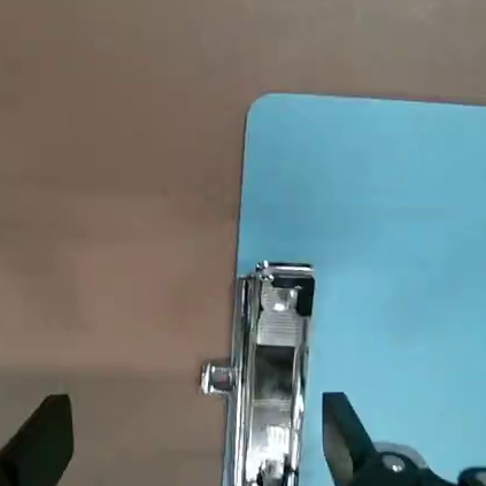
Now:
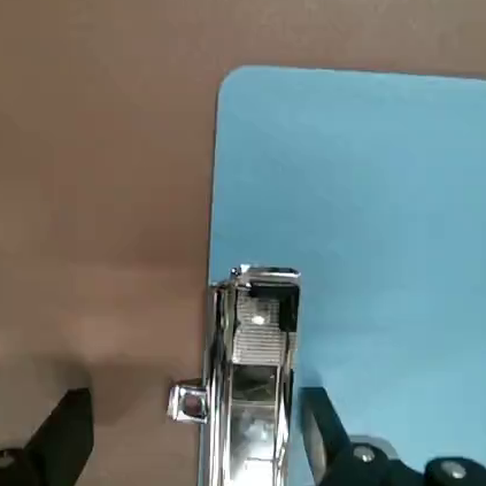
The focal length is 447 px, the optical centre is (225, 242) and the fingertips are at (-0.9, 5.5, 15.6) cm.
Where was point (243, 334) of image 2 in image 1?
[265, 319]
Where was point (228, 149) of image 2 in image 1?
[255, 164]
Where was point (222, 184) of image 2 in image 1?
[249, 193]
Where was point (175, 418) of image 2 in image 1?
[206, 391]
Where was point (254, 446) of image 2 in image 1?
[274, 416]
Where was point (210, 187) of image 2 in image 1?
[238, 196]
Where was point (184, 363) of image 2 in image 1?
[213, 345]
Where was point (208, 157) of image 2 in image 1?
[236, 171]
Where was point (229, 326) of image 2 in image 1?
[254, 312]
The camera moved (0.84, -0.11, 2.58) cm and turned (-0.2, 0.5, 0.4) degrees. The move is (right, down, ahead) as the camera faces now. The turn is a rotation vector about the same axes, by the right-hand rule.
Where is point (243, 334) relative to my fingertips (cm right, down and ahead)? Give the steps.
Same point in image 1: (265, 319)
Lens distortion: small
Without the rotation = (265, 319) rotated by (0.2, -0.5, -0.4) degrees = (262, 317)
Parallax in x = 262 - 243 = 19 px
Pixels from centre = 262 - 225 = 37 px
Depth = (focal length * move right - pixels from centre * move ahead) / parallax = (447 * 0.84 - 37 * 2.58) / 19 = (375.48 - 95.46) / 19 = 280.02 / 19 = 14.7 cm
Right of the camera = (x - centre x) * depth / focal length = (243 - 225) * 14.7 / 447 = 0.6 cm
Down from the camera = (y - centre y) * depth / focal length = (334 - 242) * 14.7 / 447 = 3.0 cm
From the fingertips = (right, down, depth) - fingertips = (0.6, 3.0, 14.7) - (-0.9, 5.5, 15.6) = (1.5, -2.5, -0.9) cm
If I closed now, would that point be between the fingertips? no
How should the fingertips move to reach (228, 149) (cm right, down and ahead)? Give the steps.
Same point in image 1: (255, 164)
Lens distortion: small
Without the rotation = (255, 164) rotated by (0.2, -0.5, -0.4) degrees = (251, 162)
Parallax in x = 251 - 228 = 23 px
Pixels from centre = 251 - 225 = 26 px
Depth = (focal length * move right - pixels from centre * move ahead) / parallax = (447 * 0.84 - 26 * 2.58) / 23 = (375.48 - 67.08) / 23 = 308.4 / 23 = 13.4 cm
Right of the camera = (x - centre x) * depth / focal length = (228 - 225) * 13.4 / 447 = 0.1 cm
Down from the camera = (y - centre y) * depth / focal length = (149 - 242) * 13.4 / 447 = -2.8 cm
From the fingertips = (right, down, depth) - fingertips = (0.1, -2.8, 13.4) - (-0.9, 5.5, 15.6) = (1.0, -8.3, -2.2) cm
If I closed now, would that point be between the fingertips? no
